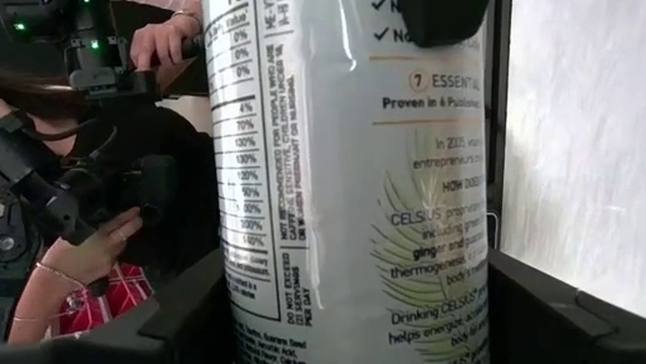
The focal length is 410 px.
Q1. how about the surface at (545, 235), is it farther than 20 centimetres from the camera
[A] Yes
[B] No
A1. [A]

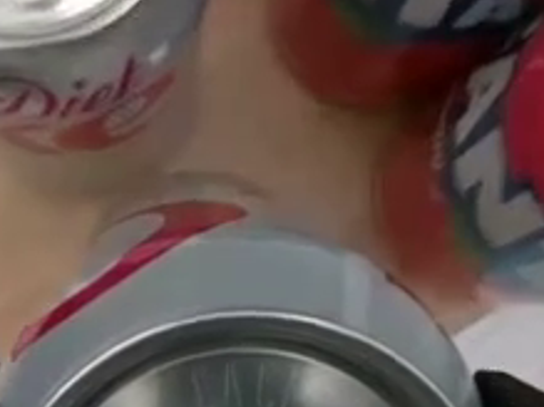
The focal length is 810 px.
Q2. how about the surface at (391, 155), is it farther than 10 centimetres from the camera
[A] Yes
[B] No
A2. [A]

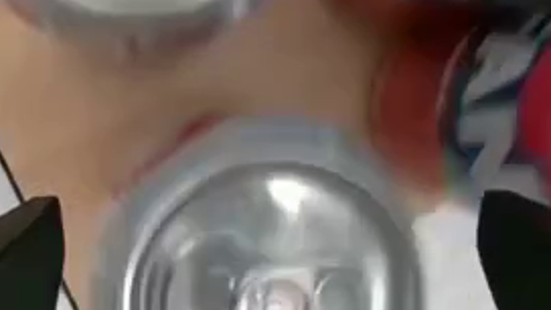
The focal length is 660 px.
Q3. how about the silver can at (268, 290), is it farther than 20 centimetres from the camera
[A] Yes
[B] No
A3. [B]

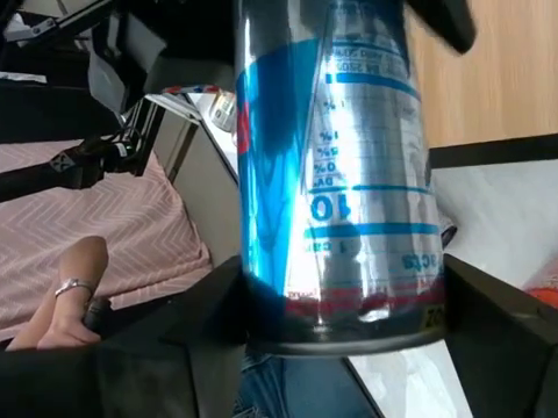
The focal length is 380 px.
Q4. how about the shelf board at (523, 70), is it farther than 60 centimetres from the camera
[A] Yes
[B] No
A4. [B]

